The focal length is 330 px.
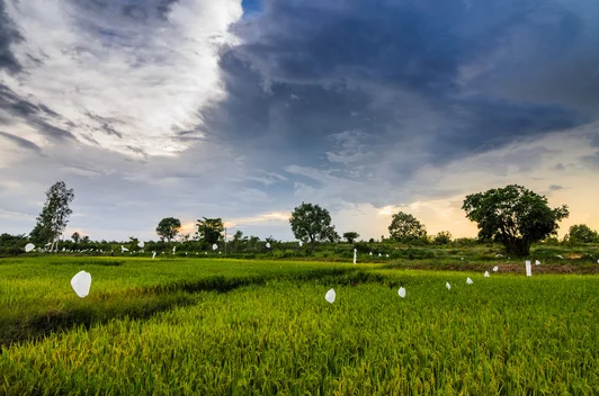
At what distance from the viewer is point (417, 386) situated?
283 cm

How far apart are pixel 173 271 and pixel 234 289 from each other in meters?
4.03

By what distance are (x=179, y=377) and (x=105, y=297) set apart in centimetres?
517

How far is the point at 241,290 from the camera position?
9.61 m

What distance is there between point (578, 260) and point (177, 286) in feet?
87.8

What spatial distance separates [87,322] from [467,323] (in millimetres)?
6262

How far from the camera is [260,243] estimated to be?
1703 inches

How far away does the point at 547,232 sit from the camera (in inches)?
1160

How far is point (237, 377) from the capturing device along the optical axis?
10.0 ft

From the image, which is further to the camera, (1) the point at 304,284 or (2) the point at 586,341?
(1) the point at 304,284

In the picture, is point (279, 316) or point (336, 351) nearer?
point (336, 351)

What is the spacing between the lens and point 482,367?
10.6 ft

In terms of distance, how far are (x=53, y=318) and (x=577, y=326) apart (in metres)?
7.96

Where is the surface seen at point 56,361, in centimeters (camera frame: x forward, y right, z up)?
(336, -254, -172)

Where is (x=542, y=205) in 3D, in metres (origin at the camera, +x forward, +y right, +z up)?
(29.31, 20.85, -0.70)

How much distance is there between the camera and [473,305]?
6862mm

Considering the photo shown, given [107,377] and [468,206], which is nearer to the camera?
[107,377]

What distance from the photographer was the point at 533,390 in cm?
280

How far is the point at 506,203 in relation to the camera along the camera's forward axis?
30.8 m

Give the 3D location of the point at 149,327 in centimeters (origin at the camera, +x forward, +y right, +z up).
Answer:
(481, -223, -193)

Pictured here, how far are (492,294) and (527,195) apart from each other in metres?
27.1

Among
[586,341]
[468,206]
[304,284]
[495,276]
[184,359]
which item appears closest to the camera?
[184,359]

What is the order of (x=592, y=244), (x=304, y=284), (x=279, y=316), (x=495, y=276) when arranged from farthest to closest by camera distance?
(x=592, y=244) > (x=495, y=276) > (x=304, y=284) > (x=279, y=316)
